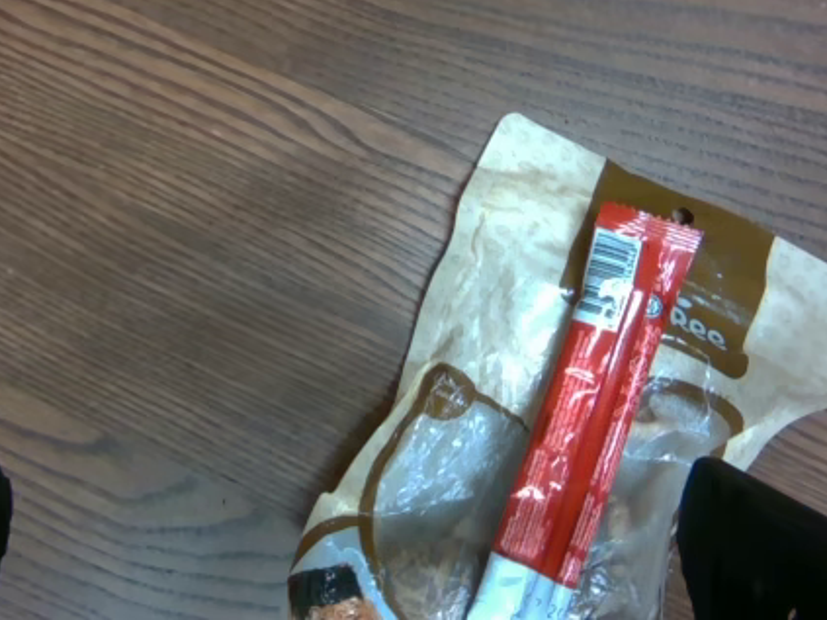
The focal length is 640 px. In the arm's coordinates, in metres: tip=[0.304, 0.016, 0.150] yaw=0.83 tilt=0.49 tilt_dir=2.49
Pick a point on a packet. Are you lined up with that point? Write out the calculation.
Packet: at (753, 366)
Where the gripper would land: (351, 368)
Gap right in the picture: about 0.141 m
Gap up in the picture: about 0.006 m
Picture right, in the arm's axes = (cos(yaw), sin(yaw)) = (cos(0.83), sin(0.83)) = (0.675, 0.738)
Picture up, in the arm's axes = (-sin(yaw), cos(yaw)) = (-0.738, 0.675)
Move = gap right * picture right + gap up * picture up = 0.141 * (0.675, 0.738) + 0.006 * (-0.738, 0.675) = (0.091, 0.108) m
New position = tip + move = (0.304, 0.016) + (0.091, 0.108) = (0.395, 0.124) m
Distance to move = sqrt(0.091^2 + 0.108^2) = 0.141 m
Lined up (within 0.02 m)? 0.141 >= 0.02, so no
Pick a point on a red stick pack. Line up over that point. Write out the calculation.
Red stick pack: at (644, 247)
Where the gripper would land: (351, 368)
Gap right in the picture: about 0.100 m
Gap up in the picture: about 0.047 m
Picture right, in the arm's axes = (cos(yaw), sin(yaw)) = (cos(0.83), sin(0.83)) = (0.675, 0.738)
Picture up, in the arm's axes = (-sin(yaw), cos(yaw)) = (-0.738, 0.675)
Move = gap right * picture right + gap up * picture up = 0.100 * (0.675, 0.738) + 0.047 * (-0.738, 0.675) = (0.033, 0.106) m
New position = tip + move = (0.304, 0.016) + (0.033, 0.106) = (0.337, 0.122) m
Distance to move = sqrt(0.033^2 + 0.106^2) = 0.111 m
Lined up already (within 0.02 m)? 0.111 >= 0.02, so no
